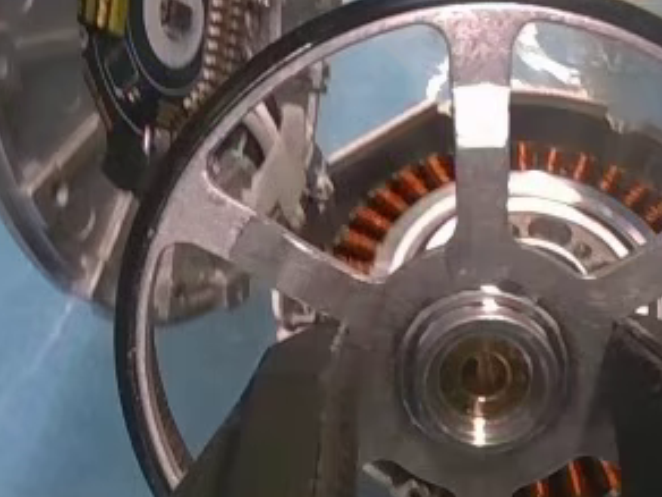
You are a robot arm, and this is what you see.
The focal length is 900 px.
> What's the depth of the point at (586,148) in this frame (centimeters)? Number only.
16.8
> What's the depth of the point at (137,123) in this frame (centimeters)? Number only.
13.0
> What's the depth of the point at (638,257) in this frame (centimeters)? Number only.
9.2
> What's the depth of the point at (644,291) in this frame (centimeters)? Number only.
9.3
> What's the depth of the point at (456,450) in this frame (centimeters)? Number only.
9.3
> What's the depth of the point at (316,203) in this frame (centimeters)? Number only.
16.7
